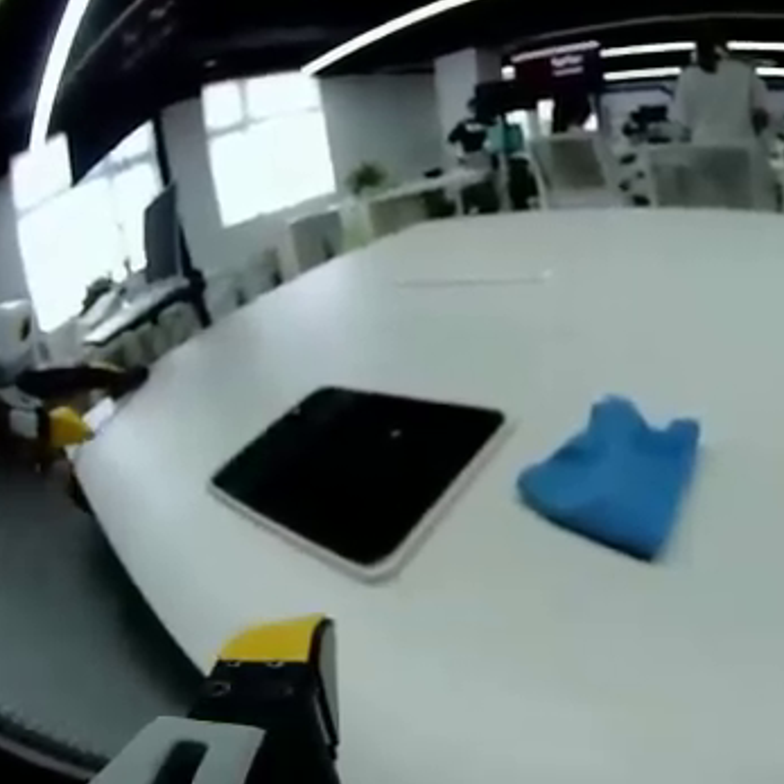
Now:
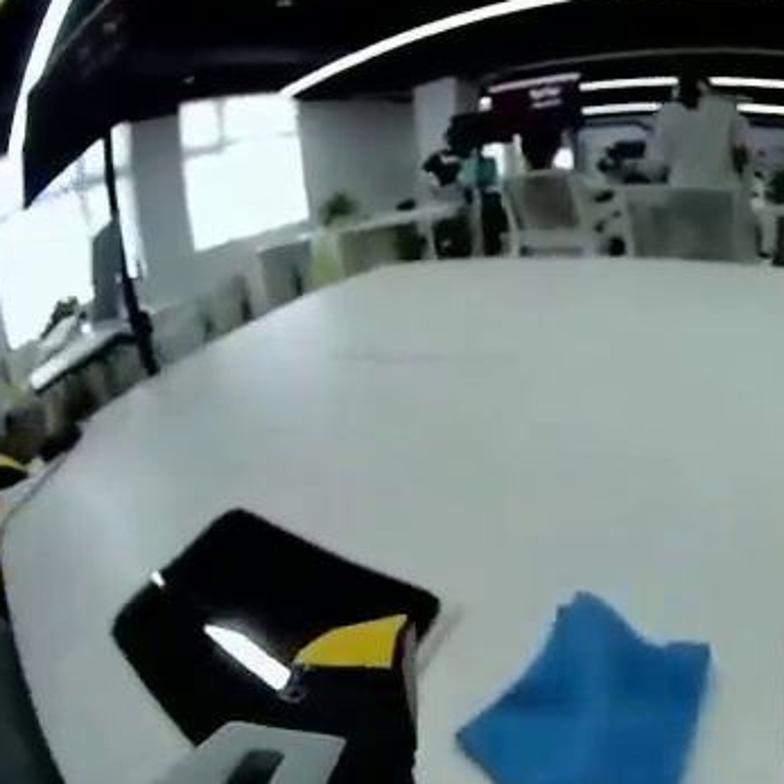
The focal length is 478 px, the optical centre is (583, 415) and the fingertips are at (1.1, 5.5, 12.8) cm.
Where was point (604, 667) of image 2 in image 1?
[623, 440]
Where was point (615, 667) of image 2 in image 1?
[631, 440]
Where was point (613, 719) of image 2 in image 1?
[628, 469]
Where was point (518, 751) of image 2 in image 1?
[560, 487]
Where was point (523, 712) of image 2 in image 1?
[565, 464]
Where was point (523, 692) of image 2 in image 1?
[565, 452]
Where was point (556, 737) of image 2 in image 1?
[587, 479]
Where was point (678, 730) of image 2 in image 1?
[677, 476]
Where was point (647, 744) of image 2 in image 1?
[653, 482]
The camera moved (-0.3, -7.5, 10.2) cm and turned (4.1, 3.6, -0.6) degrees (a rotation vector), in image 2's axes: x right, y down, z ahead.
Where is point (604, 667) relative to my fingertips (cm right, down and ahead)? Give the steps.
Same point in image 1: (623, 440)
Lens distortion: too large to triangulate
Estimated depth ≈ 18.7 cm
Right of the camera ≈ 0.9 cm
Down from the camera ≈ 11.0 cm
Offset = (right, down, depth) - fingertips = (0.9, 11.0, 18.7) - (1.1, 5.5, 12.8) = (-0.2, 5.5, 5.9) cm
If I closed now, would that point be between the fingertips? no
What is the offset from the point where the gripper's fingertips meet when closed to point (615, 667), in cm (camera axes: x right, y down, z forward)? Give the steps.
Same point in image 1: (631, 440)
Lens distortion: too large to triangulate
Estimated depth ≈ 18.7 cm
Right of the camera ≈ 1.4 cm
Down from the camera ≈ 11.0 cm
Offset = (right, down, depth) - fingertips = (1.4, 11.0, 18.7) - (1.1, 5.5, 12.8) = (0.3, 5.5, 5.9) cm
If I closed now, would that point be between the fingertips? no
